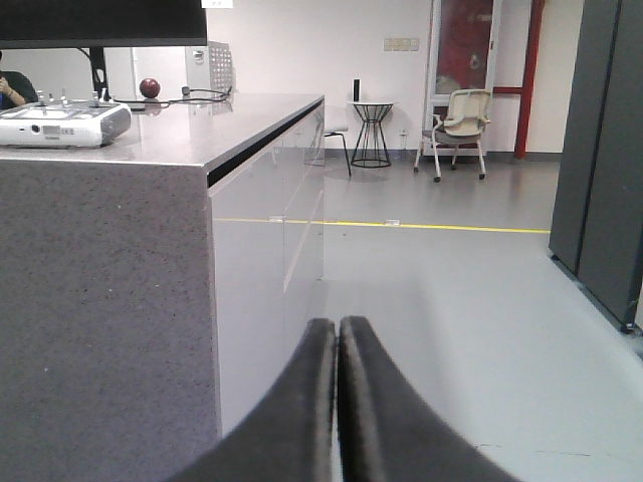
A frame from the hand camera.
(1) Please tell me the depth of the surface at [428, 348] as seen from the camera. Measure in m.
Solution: The camera is 2.067 m from the surface at [428, 348].
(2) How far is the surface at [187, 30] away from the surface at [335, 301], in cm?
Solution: 161.3 cm
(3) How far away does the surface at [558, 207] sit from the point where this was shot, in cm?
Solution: 297.1 cm.
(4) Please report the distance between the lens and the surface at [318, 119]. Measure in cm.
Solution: 221.4 cm or so.
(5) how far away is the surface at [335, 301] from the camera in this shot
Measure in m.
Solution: It's roughly 2.488 m from the lens.
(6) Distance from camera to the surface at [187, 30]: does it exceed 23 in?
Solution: Yes
